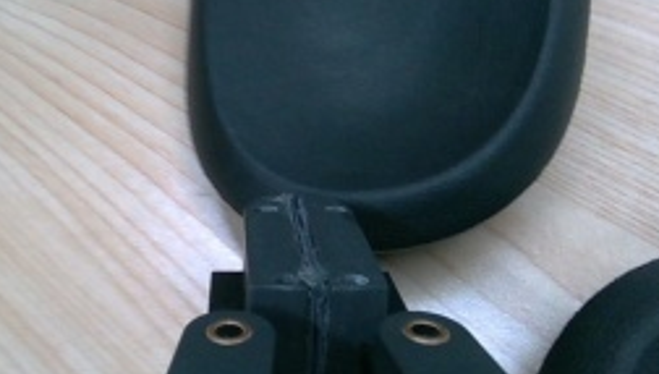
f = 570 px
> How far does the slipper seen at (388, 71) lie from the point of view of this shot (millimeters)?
Approximately 123 millimeters.
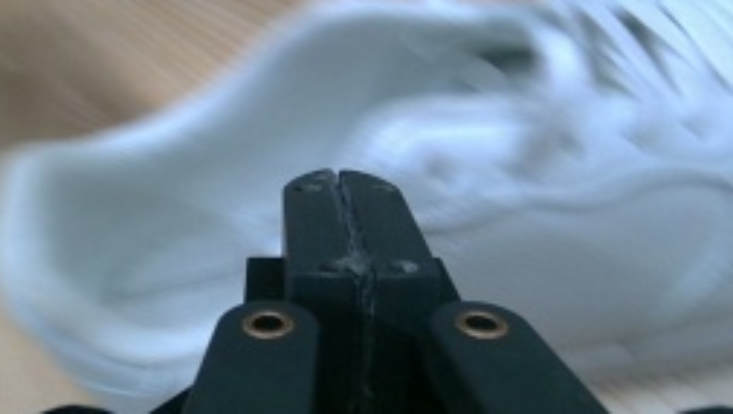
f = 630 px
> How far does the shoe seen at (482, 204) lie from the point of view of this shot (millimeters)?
Approximately 141 millimeters.
